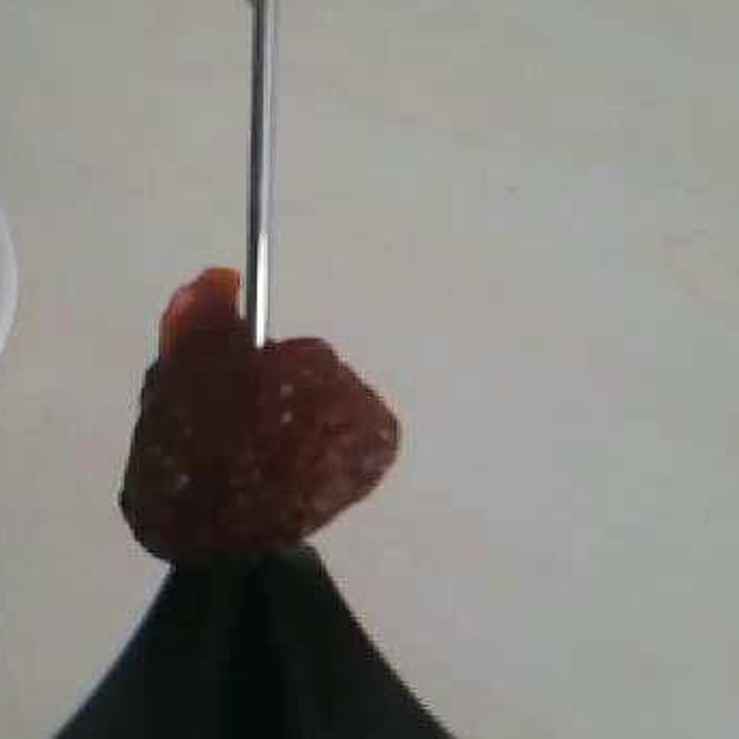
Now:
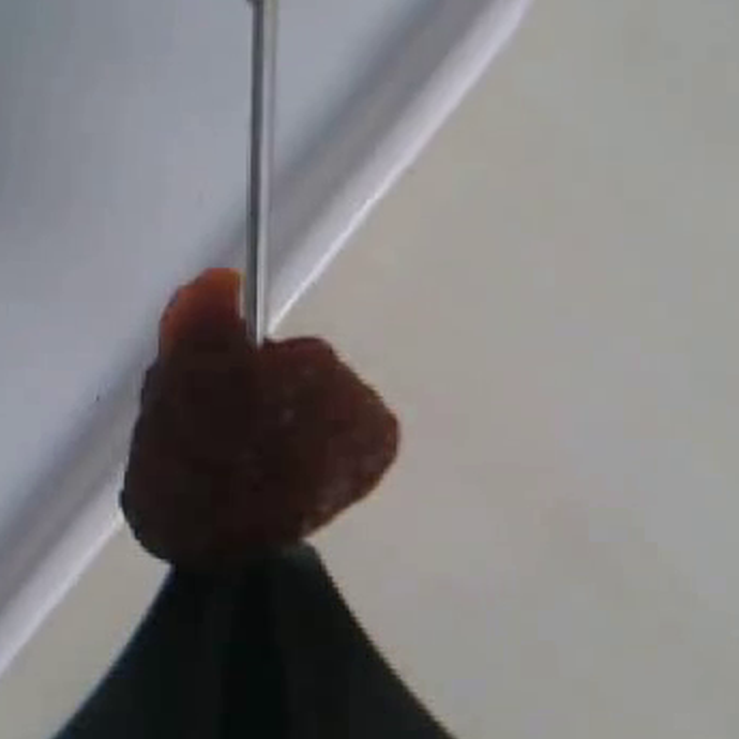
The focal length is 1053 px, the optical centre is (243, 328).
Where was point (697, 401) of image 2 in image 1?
hidden
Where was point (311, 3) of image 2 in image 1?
out of view
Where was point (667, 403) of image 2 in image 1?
hidden
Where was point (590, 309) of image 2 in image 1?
[107, 582]
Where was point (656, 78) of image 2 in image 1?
[129, 370]
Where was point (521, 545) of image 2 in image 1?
out of view
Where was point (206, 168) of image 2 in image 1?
out of view
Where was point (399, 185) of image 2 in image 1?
out of view
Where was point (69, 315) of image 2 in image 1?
out of view
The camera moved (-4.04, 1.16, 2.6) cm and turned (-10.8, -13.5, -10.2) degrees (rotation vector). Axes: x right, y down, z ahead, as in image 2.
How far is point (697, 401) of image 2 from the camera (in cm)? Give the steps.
Same point in image 1: hidden, so can't triangulate
Estimated depth ≈ 17.0 cm
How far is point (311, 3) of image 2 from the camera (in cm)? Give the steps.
Same point in image 1: out of view, so can't triangulate
Estimated depth ≈ 19.3 cm
